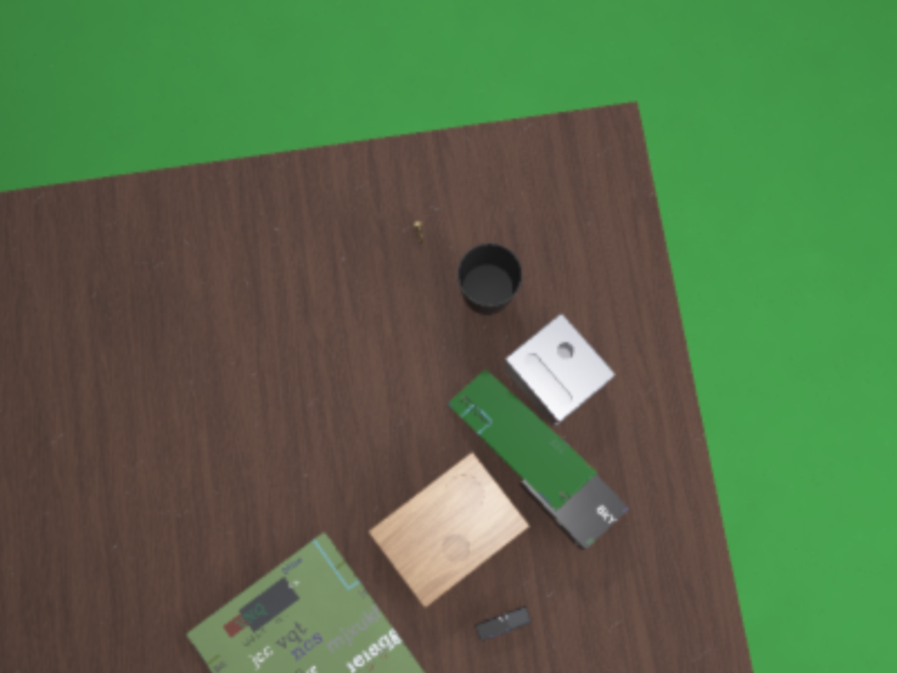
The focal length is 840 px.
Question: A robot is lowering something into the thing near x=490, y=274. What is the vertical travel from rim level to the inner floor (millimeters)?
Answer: 46 millimetres

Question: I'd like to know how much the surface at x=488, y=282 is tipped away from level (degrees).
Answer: 0°

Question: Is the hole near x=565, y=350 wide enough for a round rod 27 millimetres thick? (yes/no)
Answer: no

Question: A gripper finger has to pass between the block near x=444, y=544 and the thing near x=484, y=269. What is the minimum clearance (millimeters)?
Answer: 138 millimetres

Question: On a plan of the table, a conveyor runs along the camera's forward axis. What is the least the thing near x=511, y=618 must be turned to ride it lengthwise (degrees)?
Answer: 69°

